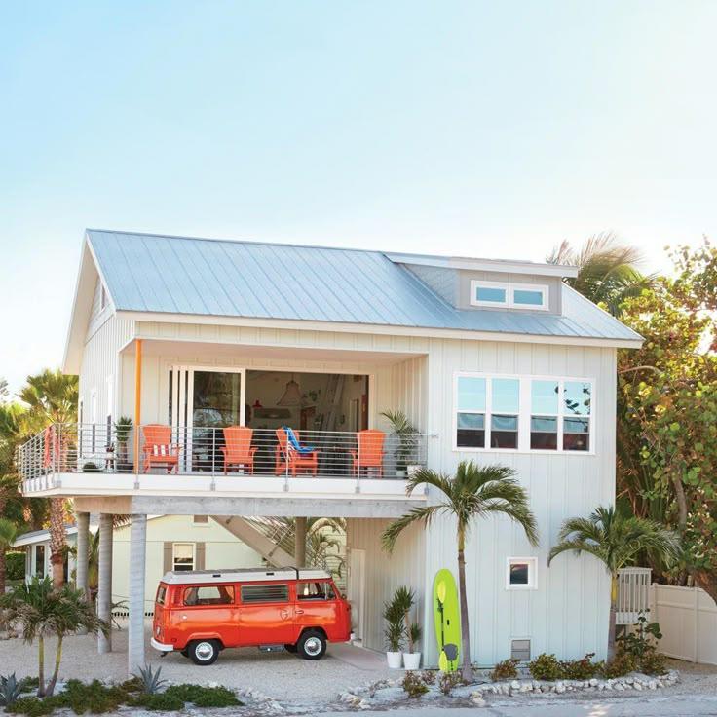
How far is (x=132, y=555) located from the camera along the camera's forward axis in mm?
20203

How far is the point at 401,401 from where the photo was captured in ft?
77.4

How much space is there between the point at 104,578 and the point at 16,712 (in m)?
8.25

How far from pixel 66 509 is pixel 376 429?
22.2 metres

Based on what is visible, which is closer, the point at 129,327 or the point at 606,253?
the point at 129,327

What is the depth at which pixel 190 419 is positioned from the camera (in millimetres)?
22688

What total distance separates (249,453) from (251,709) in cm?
519

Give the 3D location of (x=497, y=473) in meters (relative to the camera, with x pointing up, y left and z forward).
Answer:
(-2.10, -2.53, 20.25)

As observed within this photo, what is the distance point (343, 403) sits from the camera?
25.8 m

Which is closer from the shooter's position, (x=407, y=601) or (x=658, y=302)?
(x=407, y=601)

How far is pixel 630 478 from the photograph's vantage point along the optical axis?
1153 inches

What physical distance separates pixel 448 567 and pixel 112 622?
419 inches

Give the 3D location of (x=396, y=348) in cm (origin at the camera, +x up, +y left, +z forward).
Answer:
(20, -75, 2208)

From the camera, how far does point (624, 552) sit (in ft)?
69.3

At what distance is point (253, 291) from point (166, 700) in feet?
27.4

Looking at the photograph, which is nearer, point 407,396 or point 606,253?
point 407,396

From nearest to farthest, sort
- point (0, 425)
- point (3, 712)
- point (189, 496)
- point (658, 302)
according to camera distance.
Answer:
point (3, 712)
point (189, 496)
point (658, 302)
point (0, 425)

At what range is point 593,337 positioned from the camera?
22844mm

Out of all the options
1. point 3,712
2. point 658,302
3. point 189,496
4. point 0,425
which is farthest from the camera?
point 0,425

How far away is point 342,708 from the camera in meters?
18.0

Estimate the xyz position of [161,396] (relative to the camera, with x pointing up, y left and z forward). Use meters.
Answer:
(-0.77, 4.04, 22.75)

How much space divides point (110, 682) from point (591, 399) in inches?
434

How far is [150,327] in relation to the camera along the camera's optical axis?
20766mm
